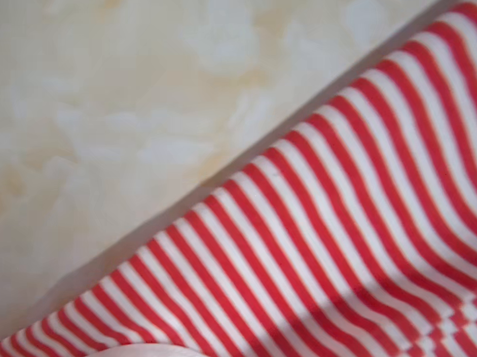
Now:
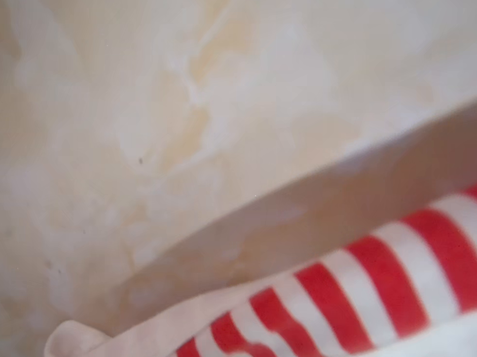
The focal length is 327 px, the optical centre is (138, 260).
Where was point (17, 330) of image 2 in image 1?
out of view
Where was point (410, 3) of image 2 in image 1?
[27, 267]
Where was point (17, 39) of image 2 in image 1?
out of view
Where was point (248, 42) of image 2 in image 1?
out of view
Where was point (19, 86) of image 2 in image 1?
out of view
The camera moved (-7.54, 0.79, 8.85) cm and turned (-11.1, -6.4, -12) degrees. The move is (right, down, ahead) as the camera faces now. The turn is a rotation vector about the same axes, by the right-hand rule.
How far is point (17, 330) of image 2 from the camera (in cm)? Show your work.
In image 1: out of view, so can't triangulate
Estimated depth ≈ 9.9 cm
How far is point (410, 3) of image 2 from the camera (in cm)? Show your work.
In image 1: (27, 267)
Lens distortion: small, but non-square pixels can throw off triangulation
Estimated depth ≈ 5.5 cm
